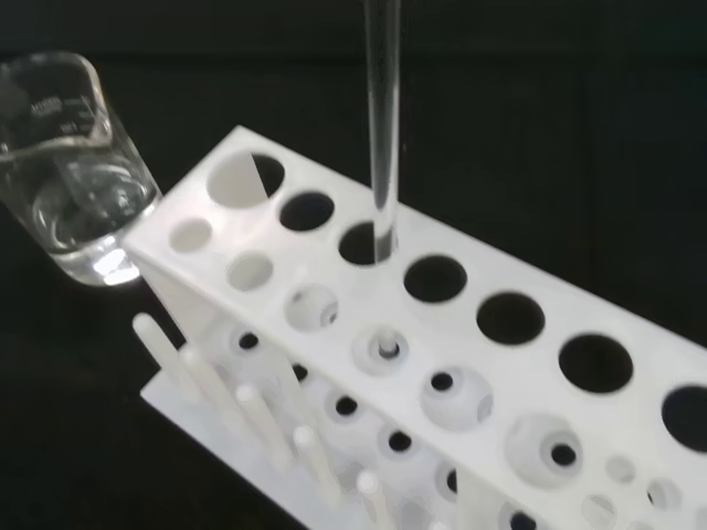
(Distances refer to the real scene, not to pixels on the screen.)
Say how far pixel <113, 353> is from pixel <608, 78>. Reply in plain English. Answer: roughly 31.3 centimetres
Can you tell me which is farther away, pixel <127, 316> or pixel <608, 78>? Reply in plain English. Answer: Pixel <608, 78> sits farther back.
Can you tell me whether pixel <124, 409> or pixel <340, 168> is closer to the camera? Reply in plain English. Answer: That would be pixel <124, 409>.
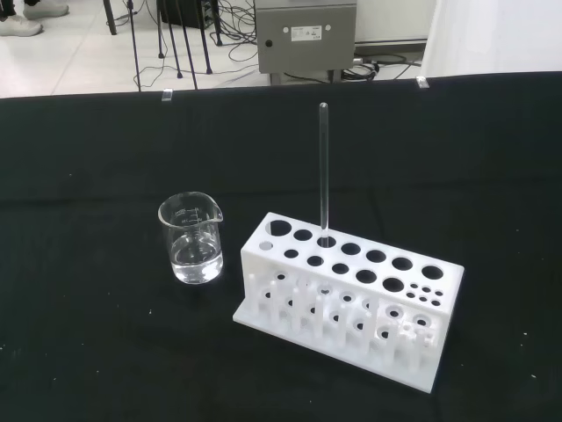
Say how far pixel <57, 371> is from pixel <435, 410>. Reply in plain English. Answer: roughly 39.6 centimetres
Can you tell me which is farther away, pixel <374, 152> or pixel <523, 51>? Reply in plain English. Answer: Pixel <523, 51> sits farther back.
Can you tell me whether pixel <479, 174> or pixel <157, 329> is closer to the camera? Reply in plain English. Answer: That would be pixel <157, 329>.
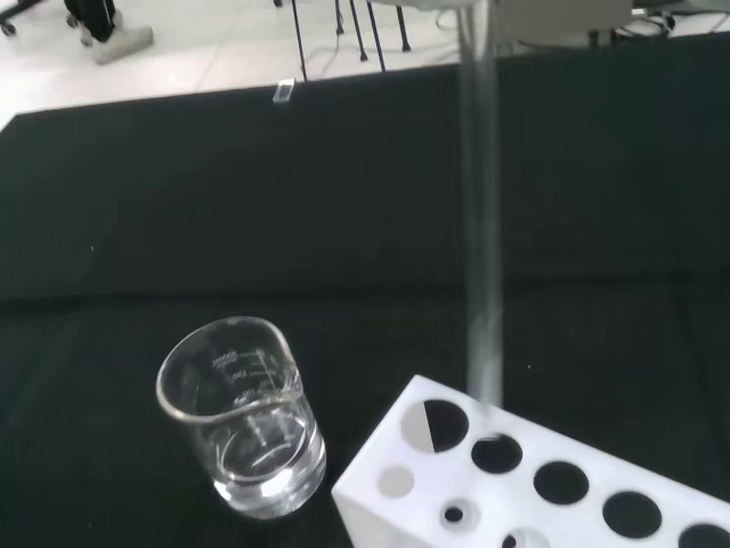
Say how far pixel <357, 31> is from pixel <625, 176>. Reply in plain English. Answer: roughly 210.3 centimetres
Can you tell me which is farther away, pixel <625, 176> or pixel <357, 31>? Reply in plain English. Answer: Pixel <357, 31> sits farther back.
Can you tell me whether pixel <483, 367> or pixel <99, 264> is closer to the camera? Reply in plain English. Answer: That would be pixel <483, 367>.
